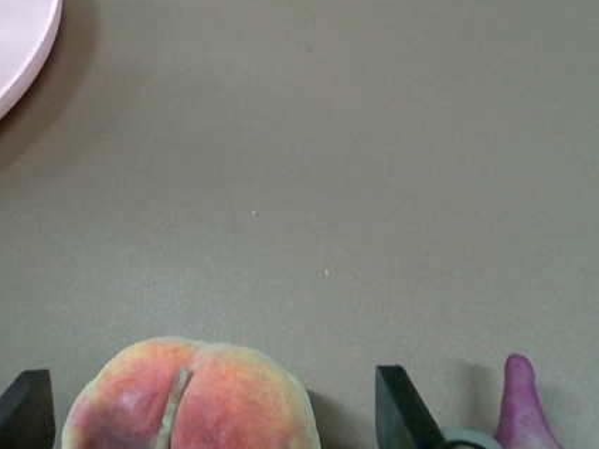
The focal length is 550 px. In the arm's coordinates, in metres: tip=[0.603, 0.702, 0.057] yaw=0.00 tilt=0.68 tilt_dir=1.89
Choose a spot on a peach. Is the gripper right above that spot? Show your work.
Peach: pixel (193, 432)
Going straight down, the gripper lands at: (215, 378)
Offset right in the image ≈ -0.004 m
Offset up in the image ≈ -0.015 m
Image right, in the arm's axes = (cos(yaw), sin(yaw)) = (cos(0.00), sin(0.00)) = (1.000, 0.000)
Image up, in the arm's axes = (-sin(yaw), cos(yaw)) = (0.000, 1.000)
Move = offset right × image right + offset up × image up = -0.004 × (1.000, 0.000) + (-0.015) × (0.000, 1.000) = (-0.004, -0.015) m
New position = tip + move = (0.603, 0.702) + (-0.004, -0.015) = (0.599, 0.687) m
Distance to move = √((-0.004)² + (-0.015)²) = 0.016 m
Lined up (within 0.02 m)? 0.016 < 0.02, so yes
